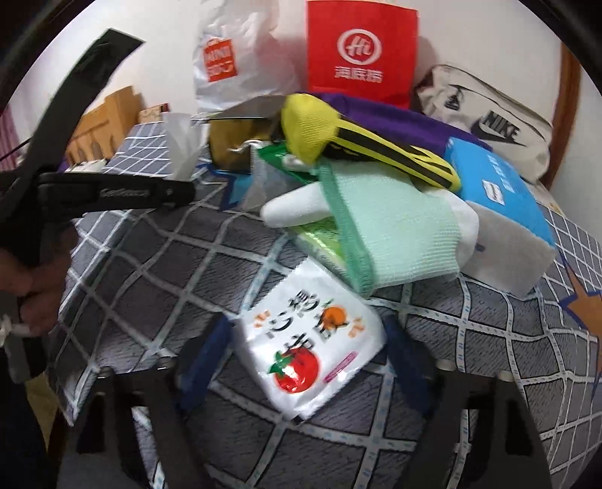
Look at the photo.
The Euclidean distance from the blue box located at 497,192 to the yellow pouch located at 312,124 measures 13.0 cm.
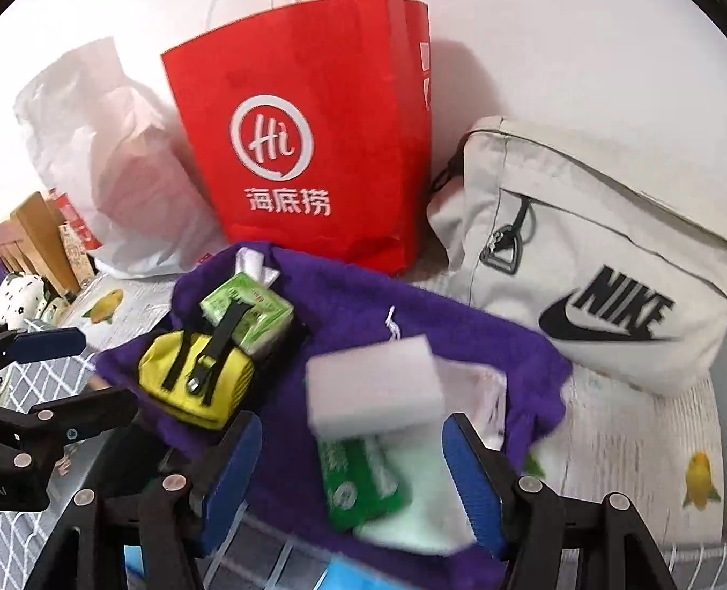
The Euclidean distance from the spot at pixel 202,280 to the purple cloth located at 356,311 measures 16.5 cm.
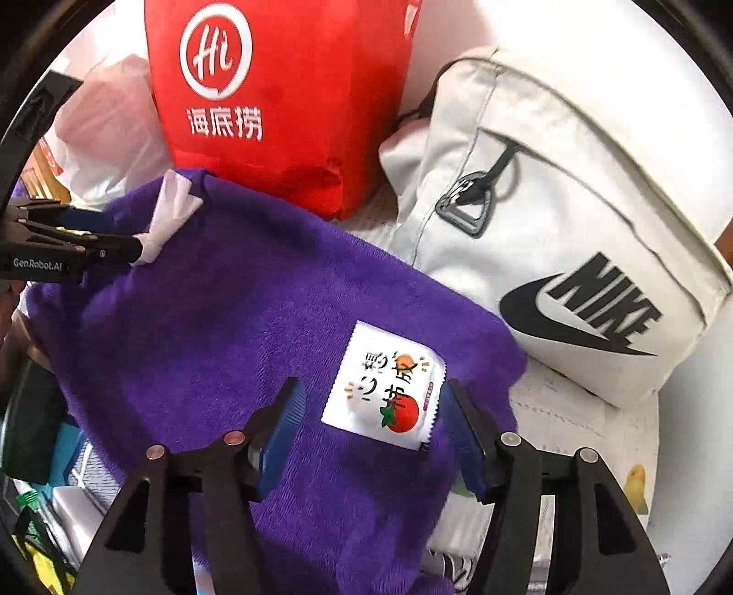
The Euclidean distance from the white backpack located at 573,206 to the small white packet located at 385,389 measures 15.3 cm.
